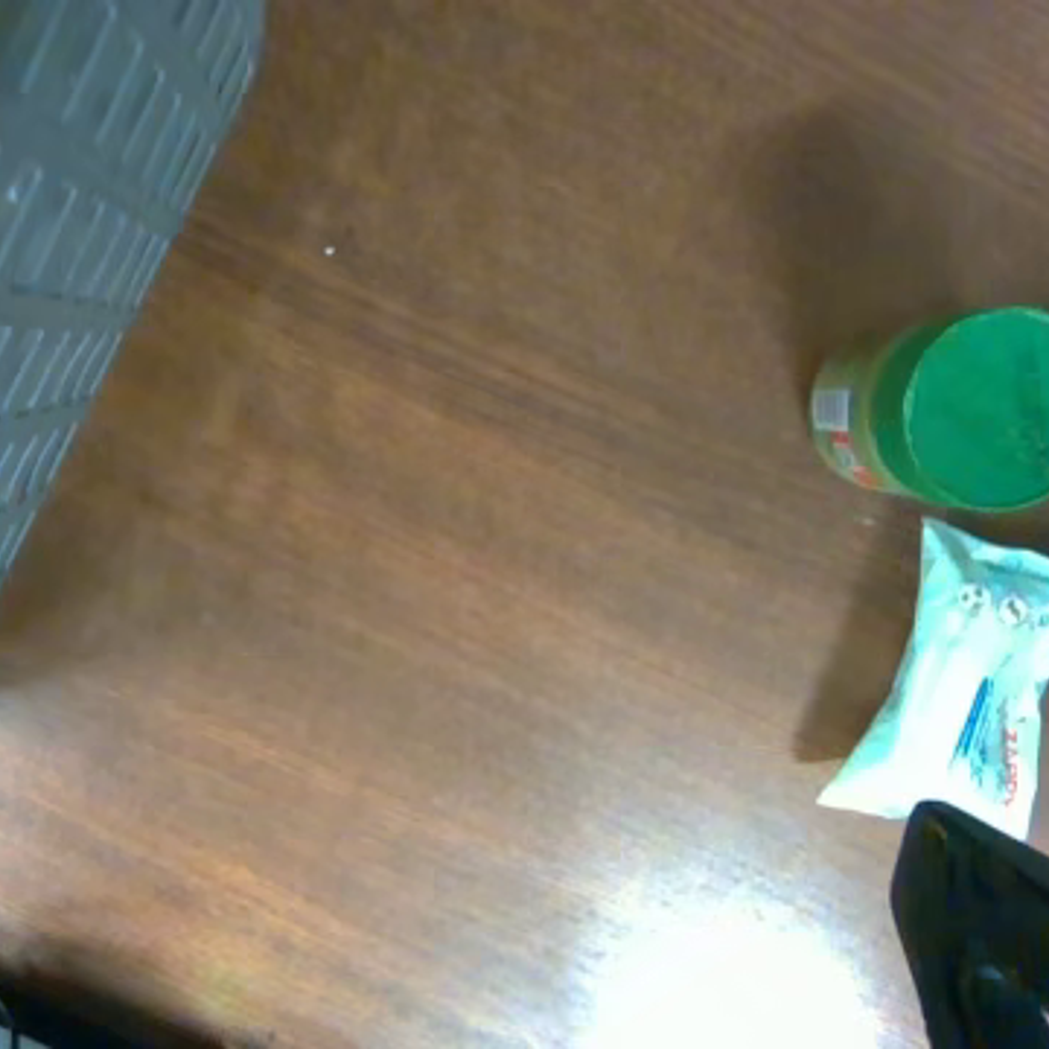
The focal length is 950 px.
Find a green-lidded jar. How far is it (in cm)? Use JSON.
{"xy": [963, 412], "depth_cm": 30.4}
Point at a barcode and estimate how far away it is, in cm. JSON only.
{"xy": [831, 397], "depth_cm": 36.0}
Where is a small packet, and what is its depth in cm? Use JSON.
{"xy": [1012, 613], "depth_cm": 35.6}
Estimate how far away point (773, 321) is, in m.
0.384
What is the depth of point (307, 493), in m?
0.395
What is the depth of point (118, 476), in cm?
39.5
